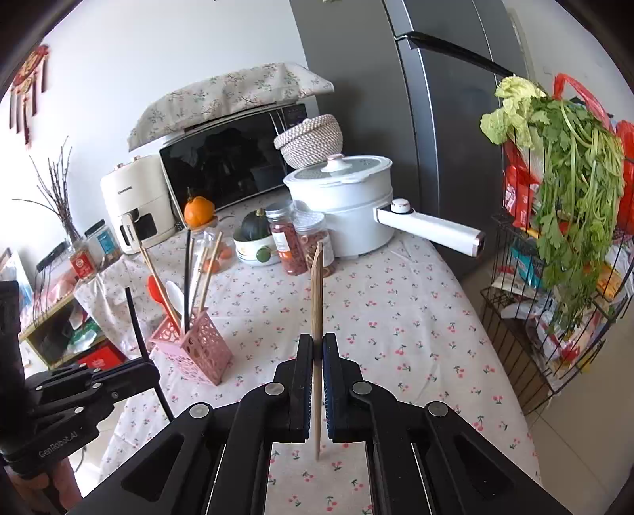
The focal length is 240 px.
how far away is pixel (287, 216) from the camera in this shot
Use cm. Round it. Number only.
44

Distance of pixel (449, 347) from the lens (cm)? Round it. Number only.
29

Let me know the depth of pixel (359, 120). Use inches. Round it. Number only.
27

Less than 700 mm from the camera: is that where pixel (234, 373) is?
Yes

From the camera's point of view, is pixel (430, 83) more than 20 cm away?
Yes

